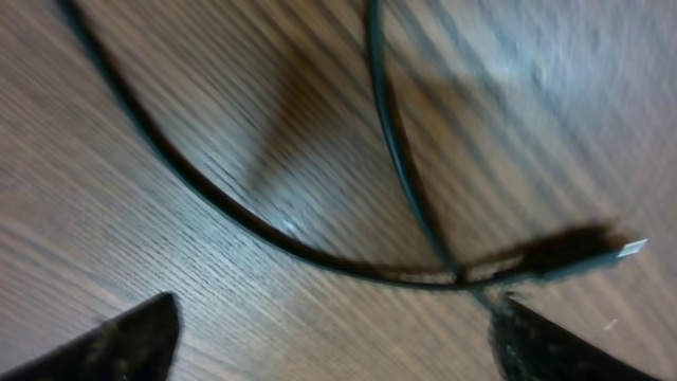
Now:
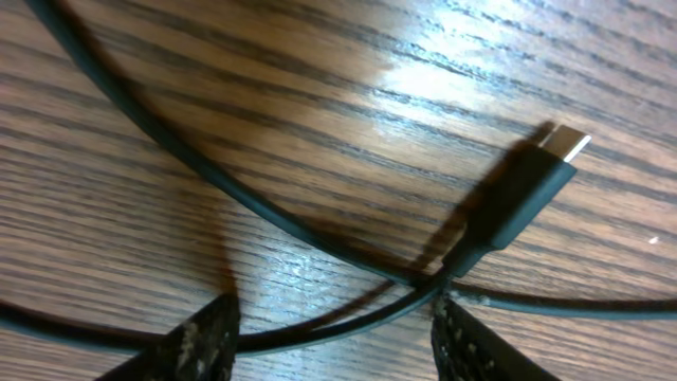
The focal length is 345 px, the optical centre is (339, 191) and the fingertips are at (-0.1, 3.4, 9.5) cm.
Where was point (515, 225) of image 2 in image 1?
[563, 272]
